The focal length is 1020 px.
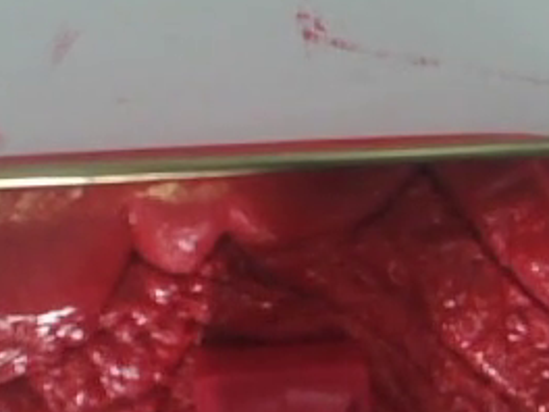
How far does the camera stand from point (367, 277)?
13.6 centimetres

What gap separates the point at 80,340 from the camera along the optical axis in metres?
0.135

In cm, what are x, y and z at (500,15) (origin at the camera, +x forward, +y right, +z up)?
(14.0, 3.0, 2.5)

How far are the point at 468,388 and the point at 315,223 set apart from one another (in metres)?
0.031

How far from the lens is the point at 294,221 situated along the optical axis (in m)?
0.133

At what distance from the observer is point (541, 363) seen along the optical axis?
0.136 m

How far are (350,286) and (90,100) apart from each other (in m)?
0.044

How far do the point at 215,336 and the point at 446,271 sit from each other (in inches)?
1.26

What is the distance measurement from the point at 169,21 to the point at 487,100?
1.76 inches

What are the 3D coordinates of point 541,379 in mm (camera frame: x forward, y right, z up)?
(137, 36, -23)

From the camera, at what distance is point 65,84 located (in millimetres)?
142

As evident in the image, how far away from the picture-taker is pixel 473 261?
5.32 inches

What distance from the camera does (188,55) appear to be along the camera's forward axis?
0.464ft

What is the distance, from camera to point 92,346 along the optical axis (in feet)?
0.444

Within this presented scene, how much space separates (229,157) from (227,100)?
1.2 cm

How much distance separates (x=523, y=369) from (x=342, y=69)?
4.7 cm

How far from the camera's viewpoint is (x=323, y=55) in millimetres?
141

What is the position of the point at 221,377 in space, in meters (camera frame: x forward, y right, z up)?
(0.113, -0.006, -0.019)

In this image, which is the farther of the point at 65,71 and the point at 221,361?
the point at 65,71
